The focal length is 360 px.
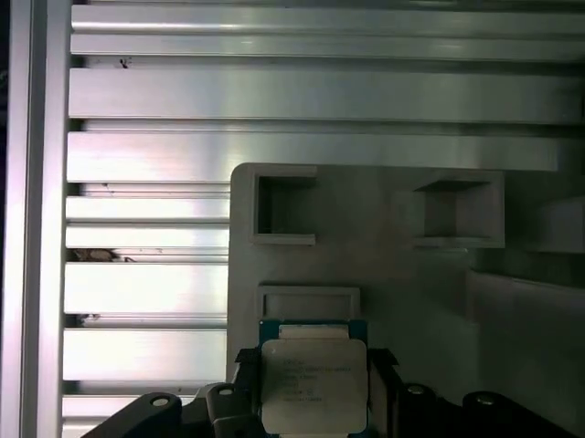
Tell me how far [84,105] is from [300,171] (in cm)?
14.6

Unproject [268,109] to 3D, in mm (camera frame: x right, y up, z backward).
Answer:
(-15, 70, -221)

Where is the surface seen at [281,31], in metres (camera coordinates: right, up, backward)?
(-0.006, 0.120, -0.224)

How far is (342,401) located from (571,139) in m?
0.213

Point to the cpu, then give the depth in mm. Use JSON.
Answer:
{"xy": [314, 389], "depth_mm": 141}

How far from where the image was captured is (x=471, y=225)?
198 millimetres

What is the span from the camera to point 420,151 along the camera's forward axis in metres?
0.221

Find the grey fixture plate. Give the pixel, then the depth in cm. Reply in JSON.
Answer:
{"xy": [393, 284], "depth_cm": 21.3}

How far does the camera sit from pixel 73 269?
0.711 ft

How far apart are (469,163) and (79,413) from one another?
282mm

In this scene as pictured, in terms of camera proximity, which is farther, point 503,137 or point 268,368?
point 503,137

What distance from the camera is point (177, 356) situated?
0.216 m

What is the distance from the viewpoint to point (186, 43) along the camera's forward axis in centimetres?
22.2

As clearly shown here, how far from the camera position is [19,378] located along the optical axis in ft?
0.696

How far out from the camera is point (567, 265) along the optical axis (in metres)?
0.216

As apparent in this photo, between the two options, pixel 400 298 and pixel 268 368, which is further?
pixel 400 298

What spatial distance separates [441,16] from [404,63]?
0.038 metres

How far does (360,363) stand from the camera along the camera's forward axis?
0.467 feet

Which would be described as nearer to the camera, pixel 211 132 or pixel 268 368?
pixel 268 368
